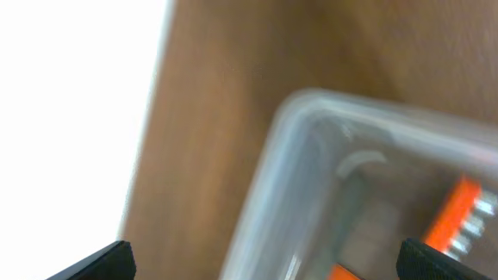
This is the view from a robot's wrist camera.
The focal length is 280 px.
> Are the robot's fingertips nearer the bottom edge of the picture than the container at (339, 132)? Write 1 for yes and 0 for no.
1
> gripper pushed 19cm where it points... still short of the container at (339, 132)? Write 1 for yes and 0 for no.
0
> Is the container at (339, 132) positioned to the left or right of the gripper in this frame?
right
